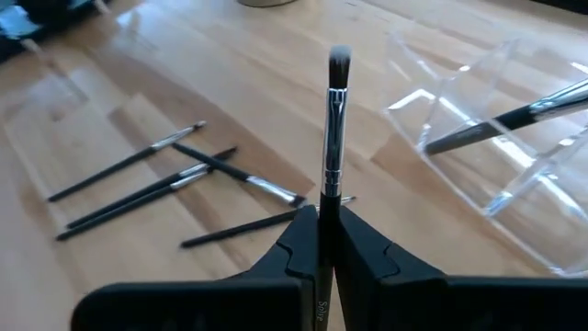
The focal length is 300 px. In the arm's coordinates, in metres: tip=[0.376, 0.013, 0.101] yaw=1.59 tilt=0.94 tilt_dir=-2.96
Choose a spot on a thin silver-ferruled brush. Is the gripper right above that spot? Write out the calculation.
Thin silver-ferruled brush: at (333, 129)
Where the gripper would land: (328, 216)
Gap right in the image ≈ 0.006 m
Gap up in the image ≈ 0.011 m
Image right, in the arm's axes = (cos(yaw), sin(yaw)) = (cos(1.59), sin(1.59)) = (-0.019, 1.000)
Image up, in the arm's axes = (-sin(yaw), cos(yaw)) = (-1.000, -0.019)
Move = gap right · image right + gap up · image up = 0.006 · (-0.019, 1.000) + 0.011 · (-1.000, -0.019) = (-0.011, 0.006) m
Target = tip + move = (0.376, 0.013) + (-0.011, 0.006) = (0.365, 0.019) m
Distance to move = √((-0.011)² + 0.006²) = 0.013 m
Lined up (within 0.02 m)? 0.013 < 0.02, so yes
